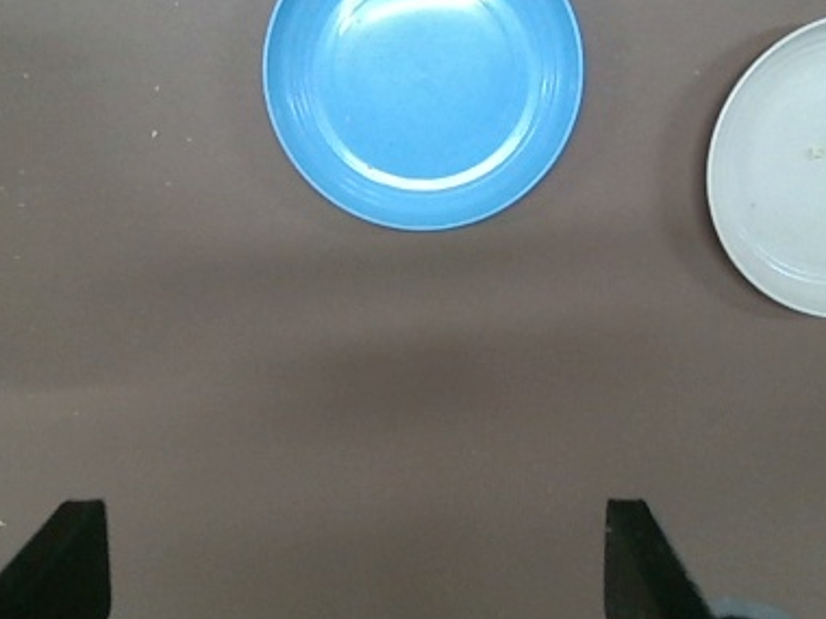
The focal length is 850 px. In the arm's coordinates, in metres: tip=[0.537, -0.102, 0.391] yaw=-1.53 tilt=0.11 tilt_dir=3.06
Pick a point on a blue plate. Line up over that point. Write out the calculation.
Blue plate: pixel (422, 68)
Going straight down, the gripper lands at: (406, 178)
Gap right in the picture ≈ 0.012 m
Gap up in the picture ≈ 0.071 m
Picture right, in the arm's axes = (cos(yaw), sin(yaw)) = (cos(-1.53), sin(-1.53)) = (0.041, -0.999)
Picture up, in the arm's axes = (-sin(yaw), cos(yaw)) = (0.999, 0.041)
Move = gap right × picture right + gap up × picture up = 0.012 × (0.041, -0.999) + 0.071 × (0.999, 0.041) = (0.071, -0.009) m
Goal = tip + move = (0.537, -0.102) + (0.071, -0.009) = (0.608, -0.111) m
Length of the move = √(0.071² + (-0.009)²) = 0.072 m
Lined up to begin with (within 0.02 m)? 0.072 ≥ 0.02, so no
